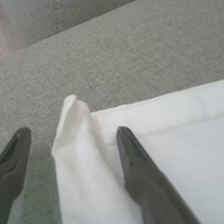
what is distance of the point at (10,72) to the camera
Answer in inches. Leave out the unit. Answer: 5.4
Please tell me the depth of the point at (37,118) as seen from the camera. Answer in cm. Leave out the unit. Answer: 11.6
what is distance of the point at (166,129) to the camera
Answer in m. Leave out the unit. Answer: 0.113
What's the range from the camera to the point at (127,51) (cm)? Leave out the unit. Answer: 14.4
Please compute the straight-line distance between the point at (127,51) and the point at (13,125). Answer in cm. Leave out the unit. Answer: 8.5
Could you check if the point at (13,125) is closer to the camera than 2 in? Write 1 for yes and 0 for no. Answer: 0
